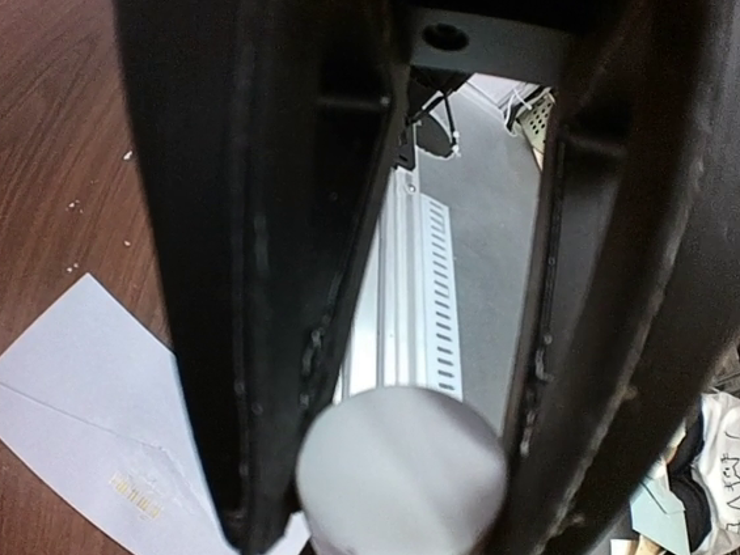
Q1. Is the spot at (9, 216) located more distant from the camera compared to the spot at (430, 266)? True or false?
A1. False.

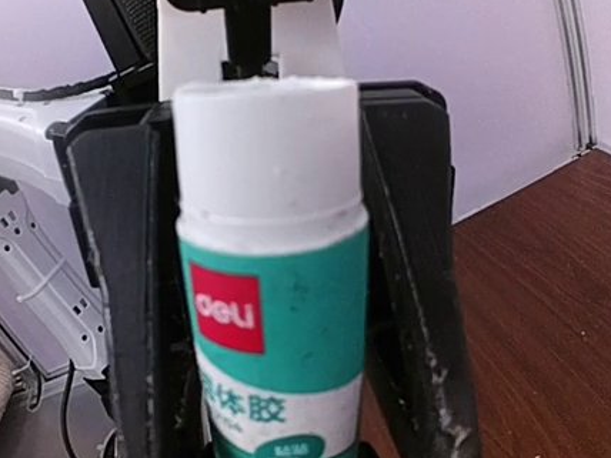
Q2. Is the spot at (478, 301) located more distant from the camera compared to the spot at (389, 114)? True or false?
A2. True.

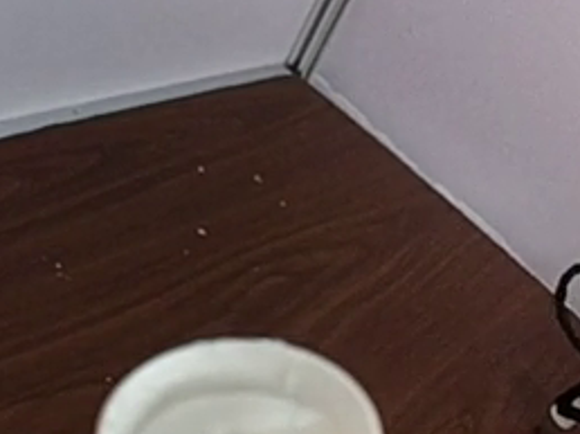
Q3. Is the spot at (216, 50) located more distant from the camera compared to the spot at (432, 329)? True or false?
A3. True.

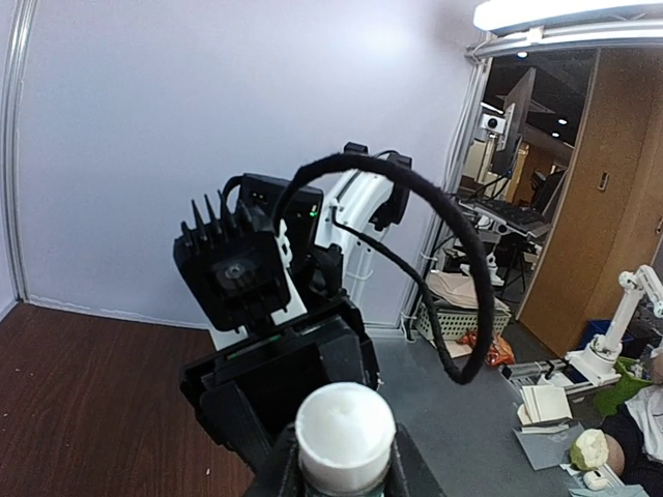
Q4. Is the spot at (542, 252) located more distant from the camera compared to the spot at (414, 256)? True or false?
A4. True.

